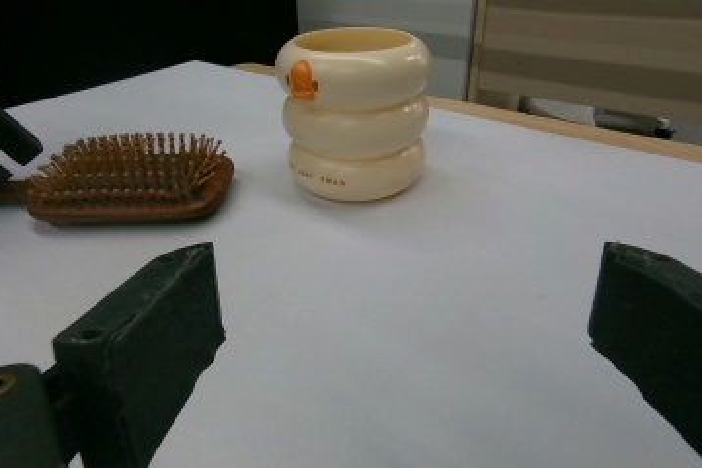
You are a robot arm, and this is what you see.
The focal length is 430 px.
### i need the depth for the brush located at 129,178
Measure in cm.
The depth is 28.2 cm.

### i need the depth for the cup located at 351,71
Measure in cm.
The depth is 24.4 cm.

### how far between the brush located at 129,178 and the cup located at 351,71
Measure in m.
About 0.165 m, straight-line.

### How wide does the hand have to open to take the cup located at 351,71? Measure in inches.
That'd be about 3.8 in.

